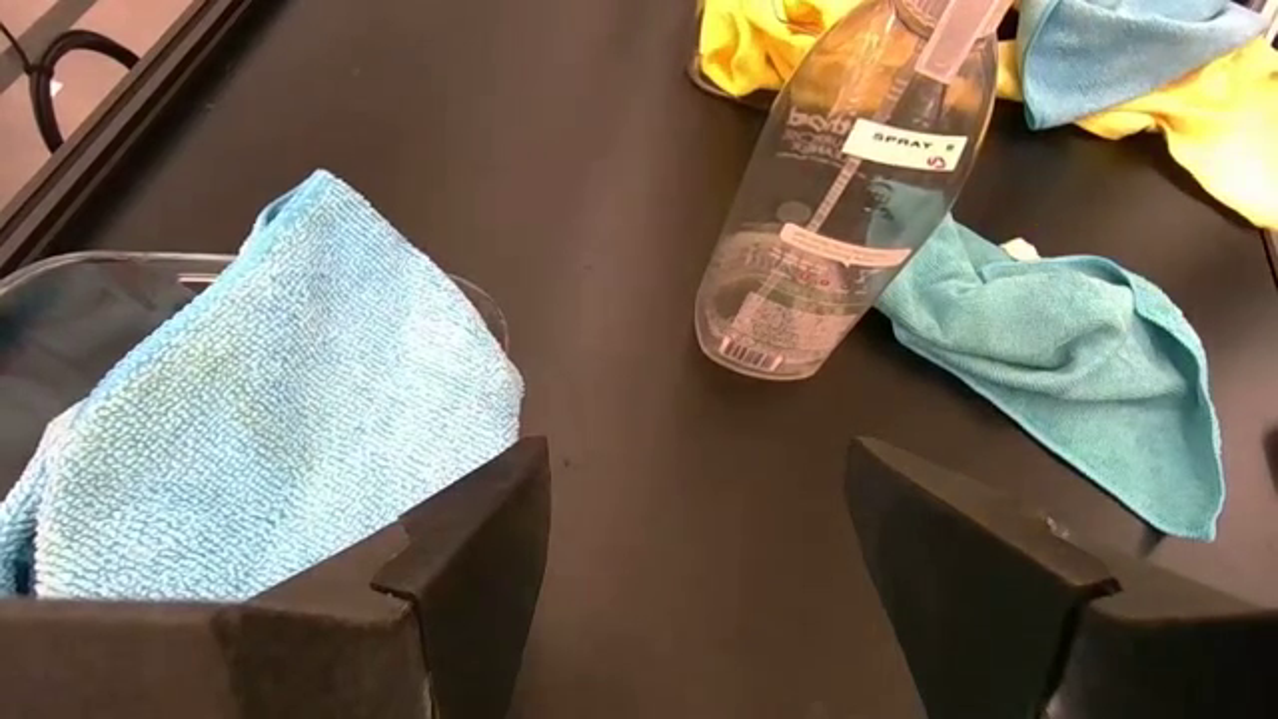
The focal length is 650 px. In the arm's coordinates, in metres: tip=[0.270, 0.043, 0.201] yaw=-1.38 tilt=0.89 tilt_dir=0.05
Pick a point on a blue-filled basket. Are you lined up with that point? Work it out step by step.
Blue-filled basket: at (60, 282)
Spot straight below the gripper: (596, 641)
Error right in the image ~ -0.268 m
Error up in the image ~ 0.155 m
Image right, in the arm's axes = (cos(yaw), sin(yaw)) = (cos(-1.38), sin(-1.38)) = (0.190, -0.982)
Image up, in the arm's axes = (-sin(yaw), cos(yaw)) = (0.982, 0.190)
Move = error right * image right + error up * image up = -0.268 * (0.190, -0.982) + 0.155 * (0.982, 0.190) = (0.101, 0.293) m
Target = tip + move = (0.270, 0.043) + (0.101, 0.293) = (0.371, 0.336) m
Distance to move = sqrt(0.101**2 + 0.293**2) = 0.310 m
Lined up (within 0.02 m)? 0.310 >= 0.02, so no
